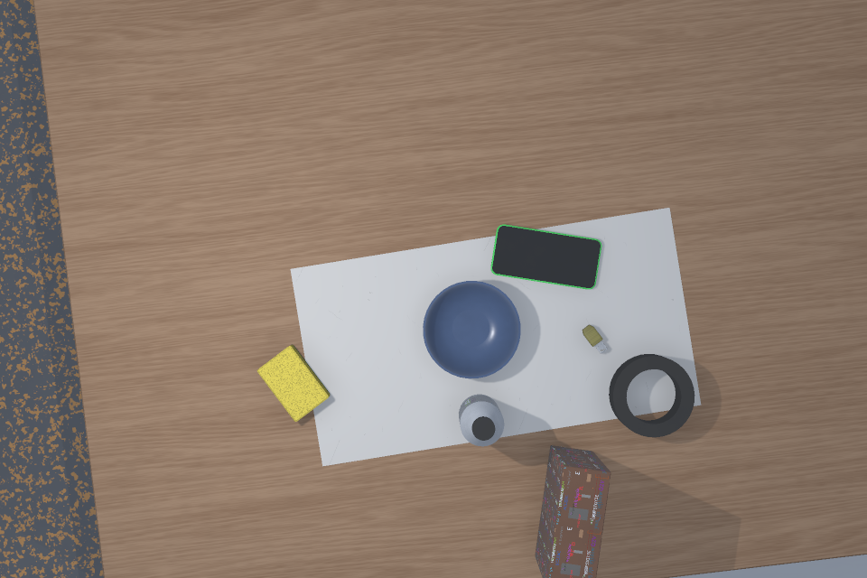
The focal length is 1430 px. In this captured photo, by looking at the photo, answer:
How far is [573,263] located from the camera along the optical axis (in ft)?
6.633

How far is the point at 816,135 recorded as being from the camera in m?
2.028

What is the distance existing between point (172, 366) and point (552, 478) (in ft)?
1.831

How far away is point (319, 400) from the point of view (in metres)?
1.995

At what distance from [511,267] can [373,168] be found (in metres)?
0.241

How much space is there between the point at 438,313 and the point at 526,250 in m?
0.153

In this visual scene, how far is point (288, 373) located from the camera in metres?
1.995

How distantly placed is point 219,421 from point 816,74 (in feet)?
3.213

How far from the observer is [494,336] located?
6.648 ft

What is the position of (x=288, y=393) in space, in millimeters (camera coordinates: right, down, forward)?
(-202, 145, 1995)

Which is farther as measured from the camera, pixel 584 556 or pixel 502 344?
pixel 502 344

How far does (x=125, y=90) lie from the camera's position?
2.027 m

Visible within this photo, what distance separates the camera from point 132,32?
2.026 m

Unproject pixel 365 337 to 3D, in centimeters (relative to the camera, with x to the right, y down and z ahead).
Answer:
(-9.7, 6.9, 203.2)

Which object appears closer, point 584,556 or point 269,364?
point 584,556

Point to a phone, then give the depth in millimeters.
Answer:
(545,256), 2022 millimeters

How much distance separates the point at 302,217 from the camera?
203.0cm
